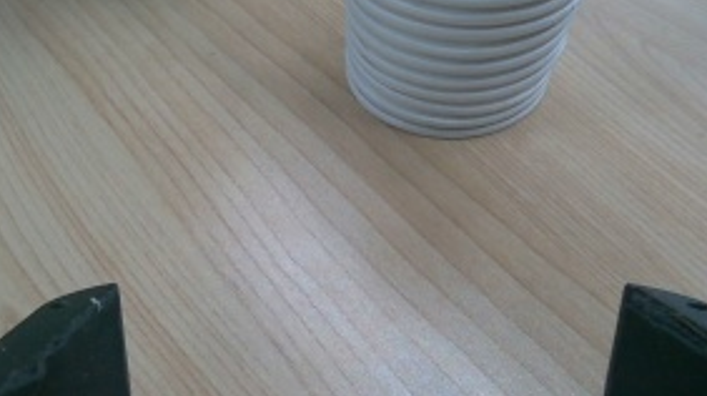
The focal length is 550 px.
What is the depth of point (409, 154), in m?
0.179
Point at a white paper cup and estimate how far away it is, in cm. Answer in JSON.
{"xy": [457, 36], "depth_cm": 14.9}
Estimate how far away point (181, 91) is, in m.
0.200
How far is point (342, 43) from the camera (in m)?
0.210
